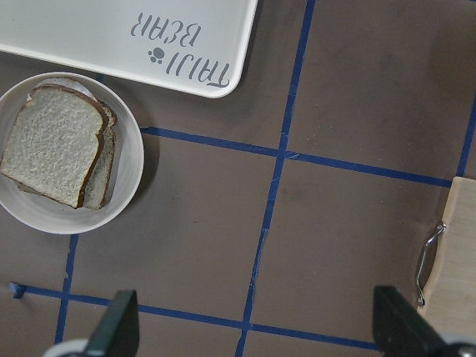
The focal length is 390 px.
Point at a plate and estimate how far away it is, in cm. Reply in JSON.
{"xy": [43, 214], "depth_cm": 49.4}
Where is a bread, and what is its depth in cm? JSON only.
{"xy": [54, 144], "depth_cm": 45.4}
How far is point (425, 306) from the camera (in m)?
0.510
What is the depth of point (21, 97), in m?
0.470
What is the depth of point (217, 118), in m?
0.494
